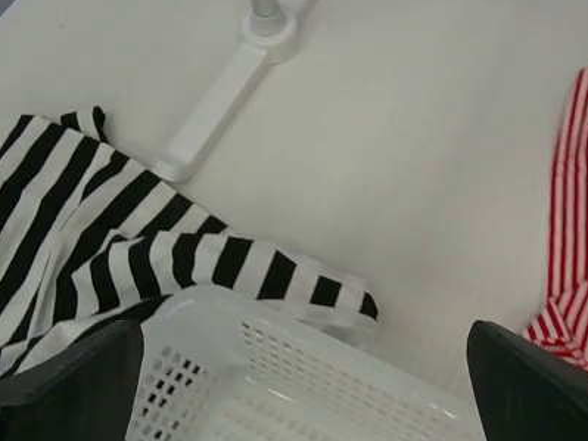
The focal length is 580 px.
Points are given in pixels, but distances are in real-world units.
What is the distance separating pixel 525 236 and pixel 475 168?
0.245ft

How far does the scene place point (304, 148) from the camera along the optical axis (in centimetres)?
53.9

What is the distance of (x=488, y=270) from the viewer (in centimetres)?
46.6

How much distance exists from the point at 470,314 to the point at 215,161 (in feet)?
0.873

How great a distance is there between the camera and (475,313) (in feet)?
1.485

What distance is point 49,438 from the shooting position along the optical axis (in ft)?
0.316

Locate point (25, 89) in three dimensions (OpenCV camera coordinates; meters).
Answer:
(-0.278, -0.136, 0.615)

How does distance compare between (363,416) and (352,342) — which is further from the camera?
(352,342)

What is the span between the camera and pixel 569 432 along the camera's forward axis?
0.090 meters

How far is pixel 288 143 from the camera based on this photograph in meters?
0.543

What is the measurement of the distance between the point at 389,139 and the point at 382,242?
10.2 cm

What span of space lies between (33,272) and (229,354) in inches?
8.45

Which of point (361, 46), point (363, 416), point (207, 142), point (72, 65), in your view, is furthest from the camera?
point (72, 65)

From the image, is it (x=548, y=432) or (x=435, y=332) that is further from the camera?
(x=435, y=332)

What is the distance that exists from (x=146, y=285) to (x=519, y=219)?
315 mm

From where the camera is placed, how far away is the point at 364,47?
57.9 centimetres

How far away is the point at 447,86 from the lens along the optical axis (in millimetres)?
547

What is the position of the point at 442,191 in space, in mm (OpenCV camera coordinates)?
(130, -25, 502)

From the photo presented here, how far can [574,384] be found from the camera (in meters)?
0.096

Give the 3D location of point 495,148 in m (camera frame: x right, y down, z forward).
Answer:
(0.180, -0.064, 0.512)

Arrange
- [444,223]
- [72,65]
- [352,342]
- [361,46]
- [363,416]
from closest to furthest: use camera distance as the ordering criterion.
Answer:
1. [363,416]
2. [352,342]
3. [444,223]
4. [361,46]
5. [72,65]

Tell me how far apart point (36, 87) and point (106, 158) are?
0.452 ft

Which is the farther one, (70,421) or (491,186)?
(491,186)
